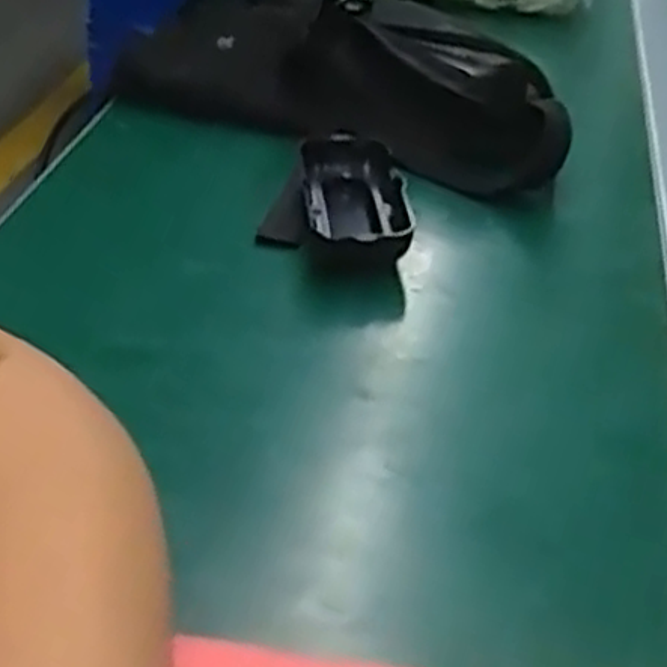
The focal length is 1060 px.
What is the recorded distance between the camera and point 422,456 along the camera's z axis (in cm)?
43.9

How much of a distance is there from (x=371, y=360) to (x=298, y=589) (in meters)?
0.135

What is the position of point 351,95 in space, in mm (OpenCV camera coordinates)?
(11, -149, 659)

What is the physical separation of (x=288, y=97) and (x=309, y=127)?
1.03 inches

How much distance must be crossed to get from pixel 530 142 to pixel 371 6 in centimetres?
15.7

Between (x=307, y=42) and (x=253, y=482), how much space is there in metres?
0.332

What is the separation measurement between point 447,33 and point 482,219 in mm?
134

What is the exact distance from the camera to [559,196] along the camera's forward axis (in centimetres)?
60.7

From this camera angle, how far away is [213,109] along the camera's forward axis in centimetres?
70.0

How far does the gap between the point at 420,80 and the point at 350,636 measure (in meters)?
0.371

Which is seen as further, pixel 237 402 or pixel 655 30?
pixel 655 30

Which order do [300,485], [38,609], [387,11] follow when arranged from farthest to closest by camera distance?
[387,11] → [300,485] → [38,609]

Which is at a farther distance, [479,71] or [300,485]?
[479,71]

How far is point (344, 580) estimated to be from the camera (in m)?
0.391

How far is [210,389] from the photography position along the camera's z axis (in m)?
0.465

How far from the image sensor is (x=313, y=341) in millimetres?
503

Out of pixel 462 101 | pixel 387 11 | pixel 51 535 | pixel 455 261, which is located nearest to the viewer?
pixel 51 535

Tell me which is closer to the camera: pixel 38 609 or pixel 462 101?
pixel 38 609

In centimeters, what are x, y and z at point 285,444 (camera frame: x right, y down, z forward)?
(-2.0, 4.5, 43.8)

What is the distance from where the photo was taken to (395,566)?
396 millimetres

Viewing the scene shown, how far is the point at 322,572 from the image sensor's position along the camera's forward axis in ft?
1.287

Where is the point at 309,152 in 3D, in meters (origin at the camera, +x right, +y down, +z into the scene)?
(-0.013, -0.100, 0.586)

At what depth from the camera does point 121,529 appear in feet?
0.923
